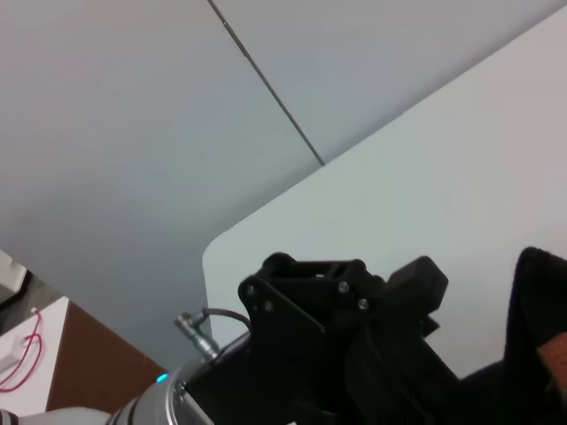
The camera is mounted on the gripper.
The surface at (x=120, y=275) is how far from the surface at (x=223, y=140)? Measure in mm. Roughly is fine. Around 253 millimetres, point to point.
distance from camera to the surface at (x=62, y=367)? Measure in mm. Roughly is fine. The surface at (x=62, y=367) sits about 1075 millimetres away.
For my depth test, please say which of the surface at (x=223, y=140) and the surface at (x=127, y=310) is the farther object. The surface at (x=127, y=310) is the farther one.
how far away is the surface at (x=127, y=310) from the surface at (x=62, y=367)
Measure in mm. Roughly is fine. That's roughly 397 millimetres.
Give me the depth of the surface at (x=119, y=268). Measure in mm. Roughly is fine. It's roughly 737 millimetres from the lens.
Give me the range from the camera to the surface at (x=120, y=275). Measure in mm. Roughly is fine. The camera is 745 millimetres from the surface at (x=120, y=275).
